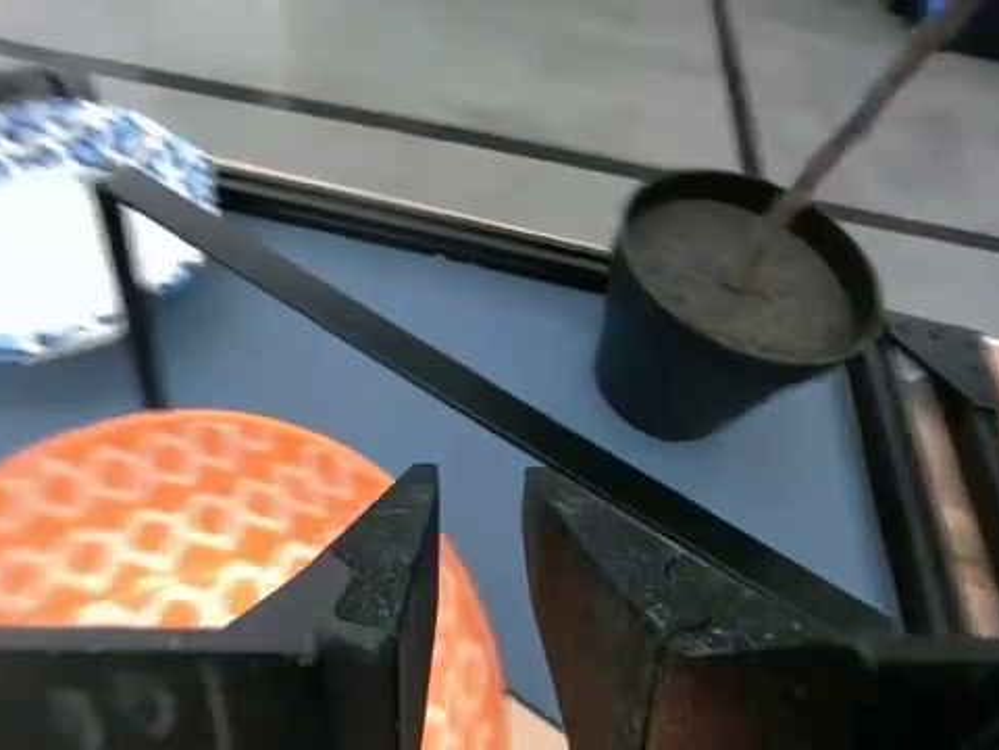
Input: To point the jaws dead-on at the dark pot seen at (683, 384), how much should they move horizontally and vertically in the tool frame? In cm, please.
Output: Right by 11.0 cm, down by 5.7 cm
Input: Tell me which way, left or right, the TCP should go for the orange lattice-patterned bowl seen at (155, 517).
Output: Left
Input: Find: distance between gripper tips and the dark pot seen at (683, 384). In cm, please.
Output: Around 23.2 cm
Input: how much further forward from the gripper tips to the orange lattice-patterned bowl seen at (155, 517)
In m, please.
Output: Around 0.033 m
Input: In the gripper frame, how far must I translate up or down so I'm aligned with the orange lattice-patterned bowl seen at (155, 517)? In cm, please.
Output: Down by 2.5 cm
